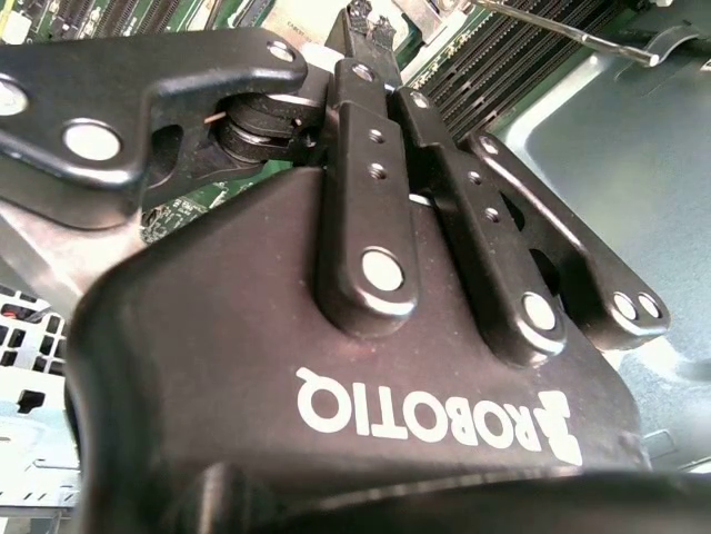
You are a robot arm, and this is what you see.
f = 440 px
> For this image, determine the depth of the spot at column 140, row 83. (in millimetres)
82
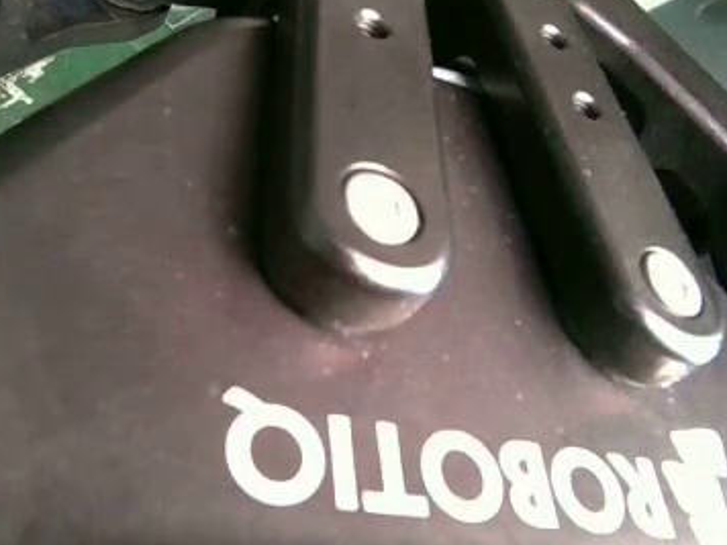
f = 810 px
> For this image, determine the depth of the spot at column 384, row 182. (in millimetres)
76
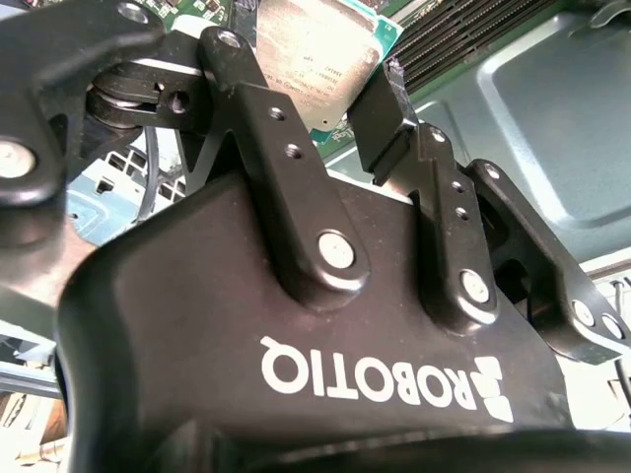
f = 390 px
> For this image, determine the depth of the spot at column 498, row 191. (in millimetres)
129
